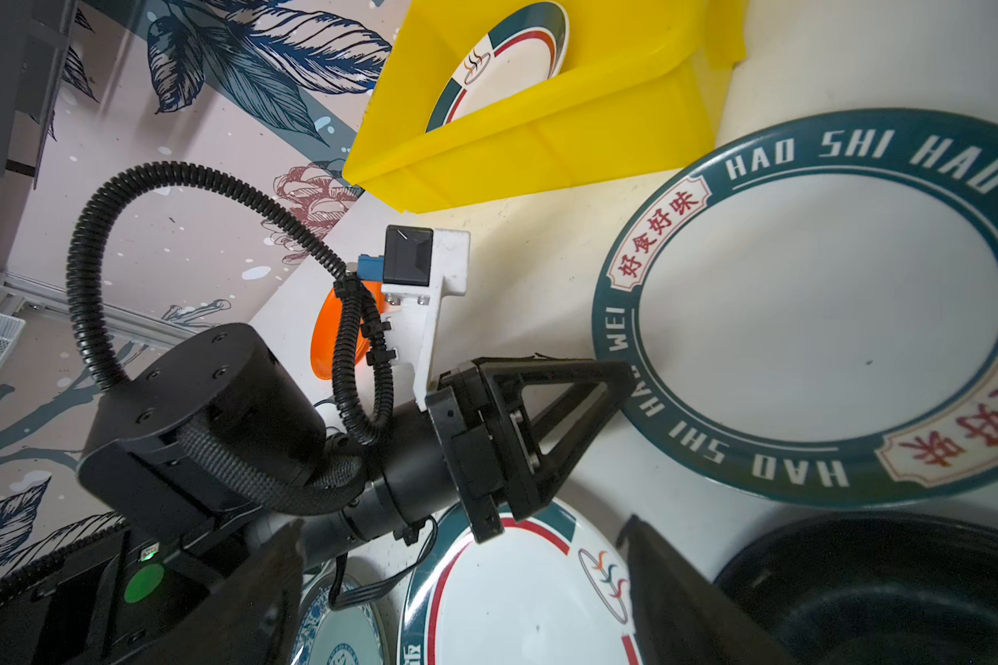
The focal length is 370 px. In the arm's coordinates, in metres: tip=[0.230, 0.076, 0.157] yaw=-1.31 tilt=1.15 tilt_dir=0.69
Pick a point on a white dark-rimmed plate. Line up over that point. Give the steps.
White dark-rimmed plate: pixel (525, 597)
Spot straight below the gripper: (666, 551)
Offset right in the image ≈ -0.086 m
Offset up in the image ≈ -0.023 m
Image right, in the arm's axes = (cos(yaw), sin(yaw)) = (cos(-1.31), sin(-1.31)) = (0.258, -0.966)
Image up, in the arm's axes = (-sin(yaw), cos(yaw)) = (0.966, 0.258)
Move = offset right · image right + offset up · image up = -0.086 · (0.258, -0.966) + (-0.023) · (0.966, 0.258) = (-0.044, 0.077) m
New position = tip + move = (0.230, 0.076) + (-0.044, 0.077) = (0.186, 0.153) m
Distance to move = √((-0.044)² + 0.077²) = 0.089 m
Lined up already (within 0.02 m)? 0.089 ≥ 0.02, so no
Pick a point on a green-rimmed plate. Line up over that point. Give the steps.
Green-rimmed plate: pixel (798, 292)
Spot straight below the gripper: (666, 551)
Offset right in the image ≈ 0.089 m
Offset up in the image ≈ 0.106 m
Image right, in the arm's axes = (cos(yaw), sin(yaw)) = (cos(-1.31), sin(-1.31)) = (0.258, -0.966)
Image up, in the arm's axes = (-sin(yaw), cos(yaw)) = (0.966, 0.258)
Move = offset right · image right + offset up · image up = 0.089 · (0.258, -0.966) + 0.106 · (0.966, 0.258) = (0.125, -0.059) m
New position = tip + move = (0.230, 0.076) + (0.125, -0.059) = (0.355, 0.017) m
Distance to move = √(0.125² + (-0.059)²) = 0.138 m
Lined up already (within 0.02 m)? 0.138 ≥ 0.02, so no
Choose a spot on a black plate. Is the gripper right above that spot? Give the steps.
Black plate: pixel (869, 587)
Spot straight below the gripper: (666, 551)
Offset right in the image ≈ 0.071 m
Offset up in the image ≈ -0.011 m
Image right, in the arm's axes = (cos(yaw), sin(yaw)) = (cos(-1.31), sin(-1.31)) = (0.258, -0.966)
Image up, in the arm's axes = (-sin(yaw), cos(yaw)) = (0.966, 0.258)
Move = offset right · image right + offset up · image up = 0.071 · (0.258, -0.966) + (-0.011) · (0.966, 0.258) = (0.008, -0.071) m
New position = tip + move = (0.230, 0.076) + (0.008, -0.071) = (0.238, 0.005) m
Distance to move = √(0.008² + (-0.071)²) = 0.071 m
Lined up (within 0.02 m)? 0.071 ≥ 0.02, so no
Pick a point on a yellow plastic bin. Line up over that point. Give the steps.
Yellow plastic bin: pixel (621, 118)
Spot straight below the gripper: (666, 551)
Offset right in the image ≈ 0.047 m (as if seen from straight overhead; perspective puts the point's pixel left of the landing spot)
Offset up in the image ≈ 0.217 m
Image right, in the arm's axes = (cos(yaw), sin(yaw)) = (cos(-1.31), sin(-1.31)) = (0.258, -0.966)
Image up, in the arm's axes = (-sin(yaw), cos(yaw)) = (0.966, 0.258)
Move = offset right · image right + offset up · image up = 0.047 · (0.258, -0.966) + 0.217 · (0.966, 0.258) = (0.222, 0.011) m
New position = tip + move = (0.230, 0.076) + (0.222, 0.011) = (0.452, 0.087) m
Distance to move = √(0.222² + 0.011²) = 0.222 m
Lined up already (within 0.02 m)? 0.222 ≥ 0.02, so no
